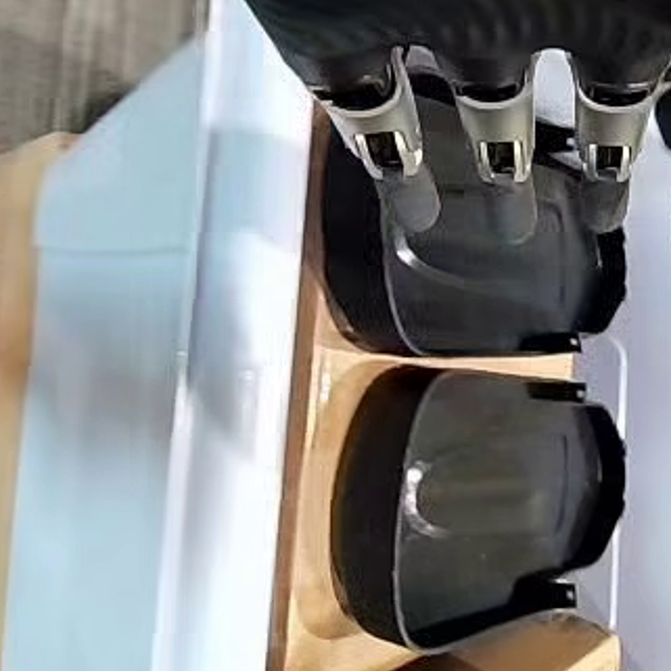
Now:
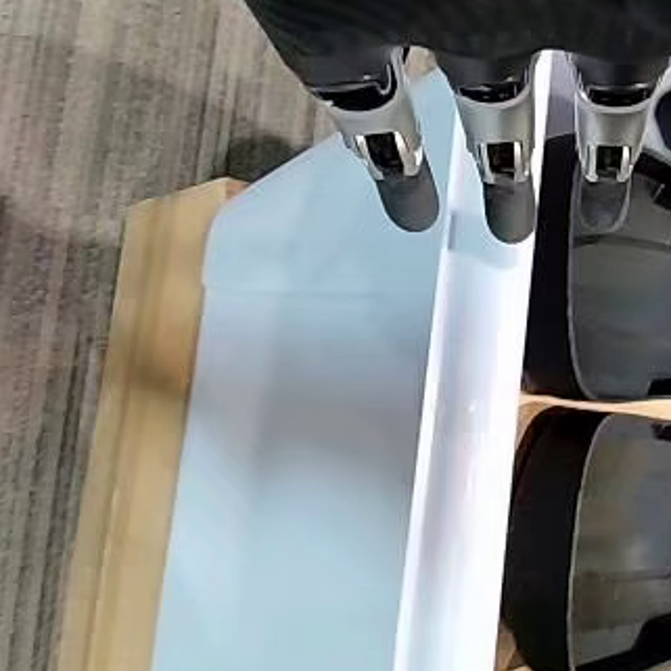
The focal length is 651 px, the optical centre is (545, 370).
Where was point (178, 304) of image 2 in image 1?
[17, 269]
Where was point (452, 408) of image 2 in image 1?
[215, 363]
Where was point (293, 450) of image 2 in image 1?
[115, 419]
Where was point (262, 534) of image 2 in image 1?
[90, 508]
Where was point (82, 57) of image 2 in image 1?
out of view
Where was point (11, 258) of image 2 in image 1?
out of view
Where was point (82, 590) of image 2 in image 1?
out of view
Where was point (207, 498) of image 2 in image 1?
[45, 474]
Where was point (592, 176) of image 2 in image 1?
on the gripper
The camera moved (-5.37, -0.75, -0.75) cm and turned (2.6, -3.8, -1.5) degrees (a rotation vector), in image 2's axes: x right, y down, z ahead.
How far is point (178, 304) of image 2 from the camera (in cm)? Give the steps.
In image 1: (17, 269)
Lens distortion: small
Without the rotation = (17, 269) rotated by (-2.6, 3.8, 1.5) degrees = (90, 291)
Shift in x = 90 - 178 = -88 px
Pixels from centre = 90 - 545 = -455 px
Depth = (focal length · move right - pixels from centre · move ahead) / shift = (651 · (-5.37) - (-455) · (-0.75)) / (-88) = (-3495.87 - 341.25) / (-88) = -3837.12 / (-88) = 43.6 cm
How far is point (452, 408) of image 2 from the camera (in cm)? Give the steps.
In image 1: (215, 363)
Lens distortion: small
Without the rotation = (215, 363) rotated by (-2.6, 3.8, 1.5) degrees = (267, 384)
Shift in x = 267 - 452 = -185 px
Pixels from centre = 267 - 545 = -278 px
Depth = (focal length · move right - pixels from centre · move ahead) / shift = (651 · (-5.37) - (-278) · (-0.75)) / (-185) = (-3495.87 - 208.5) / (-185) = -3704.37 / (-185) = 20.0 cm
